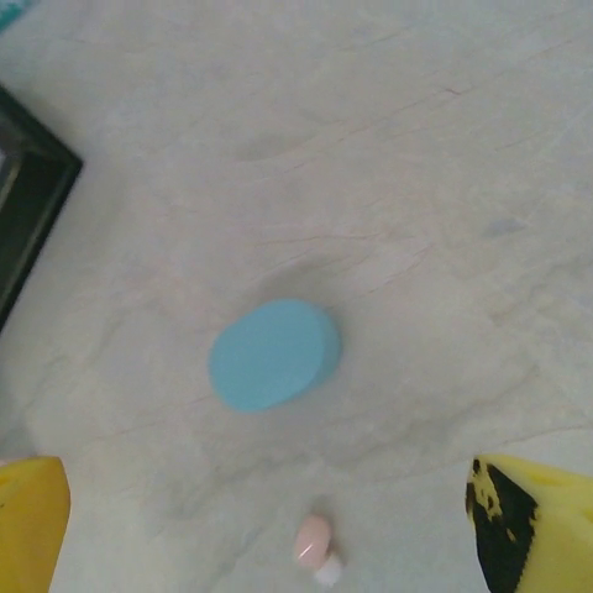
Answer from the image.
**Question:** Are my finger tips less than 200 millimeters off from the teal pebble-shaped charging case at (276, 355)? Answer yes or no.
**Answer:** Yes

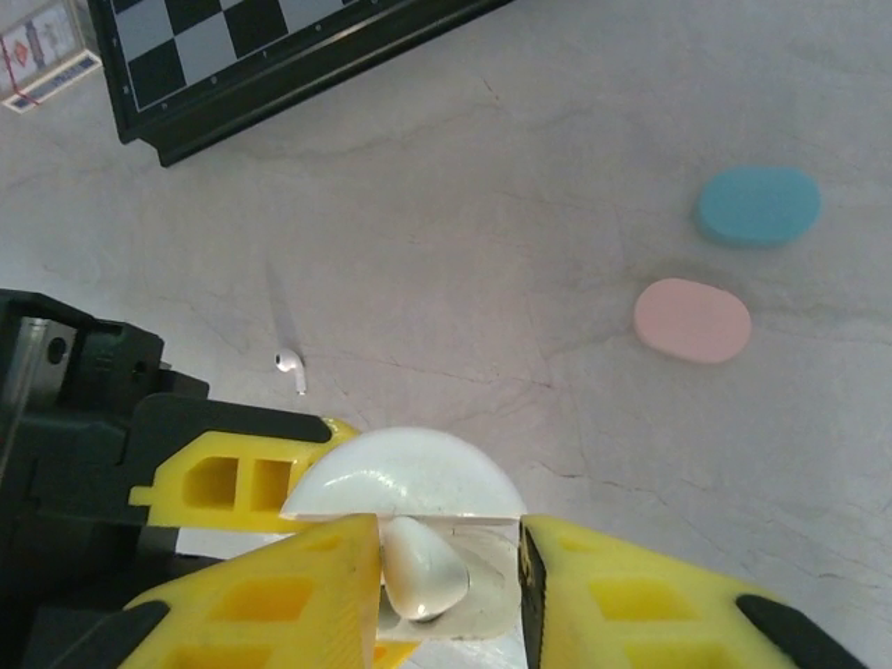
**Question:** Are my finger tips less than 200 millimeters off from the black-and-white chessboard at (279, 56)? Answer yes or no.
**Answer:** No

